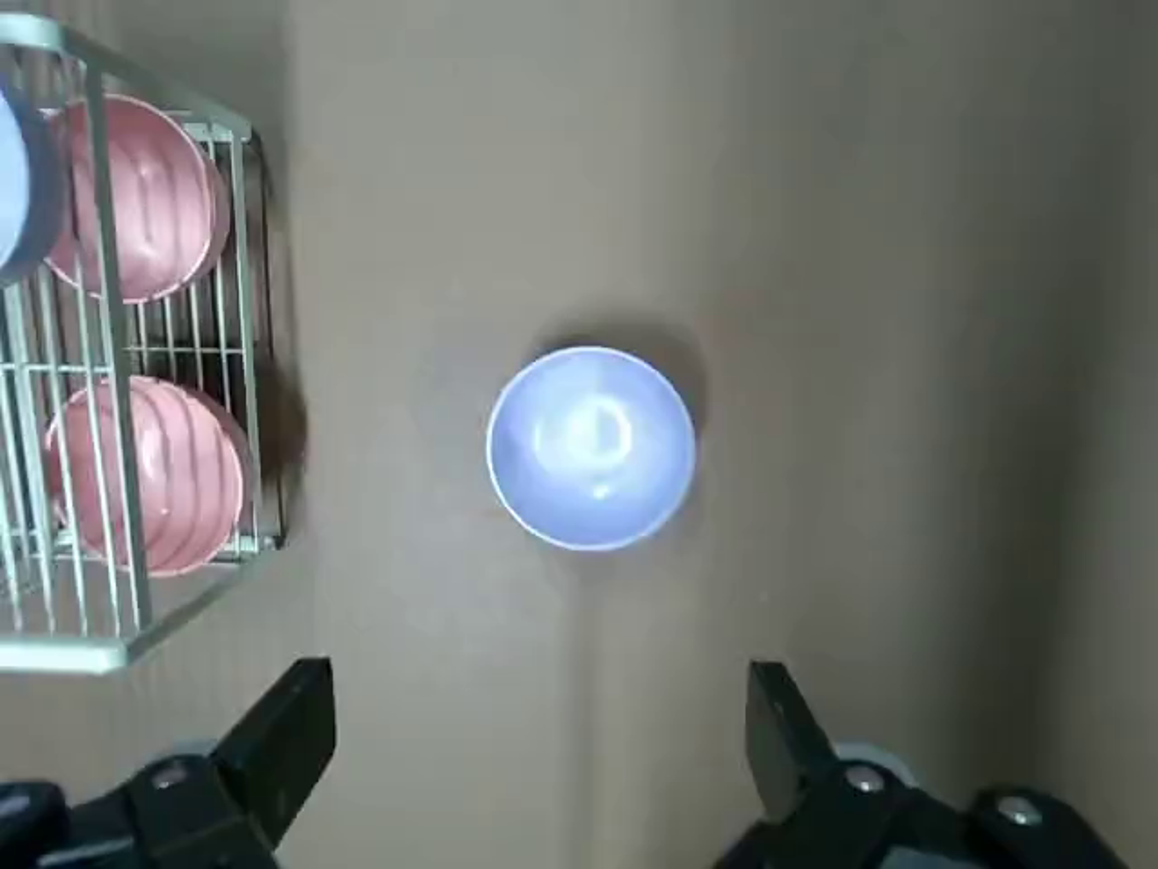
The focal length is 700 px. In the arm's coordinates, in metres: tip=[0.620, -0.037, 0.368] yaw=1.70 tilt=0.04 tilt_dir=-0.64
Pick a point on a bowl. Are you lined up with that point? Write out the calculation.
Bowl: at (590, 446)
Spot straight below the gripper: (593, 437)
Gap right in the picture ~ -0.002 m
Gap up in the picture ~ -0.006 m
Picture right, in the arm's axes = (cos(yaw), sin(yaw)) = (cos(1.70), sin(1.70)) = (-0.129, 0.992)
Picture up, in the arm's axes = (-sin(yaw), cos(yaw)) = (-0.992, -0.129)
Move = gap right * picture right + gap up * picture up = -0.002 * (-0.129, 0.992) + (-0.006) * (-0.992, -0.129) = (0.006, -0.001) m
Target = tip + move = (0.620, -0.037) + (0.006, -0.001) = (0.626, -0.038) m
Distance to move = sqrt(0.006**2 + (-0.001)**2) = 0.006 m
Lined up (within 0.02 m)? 0.006 < 0.02, so yes
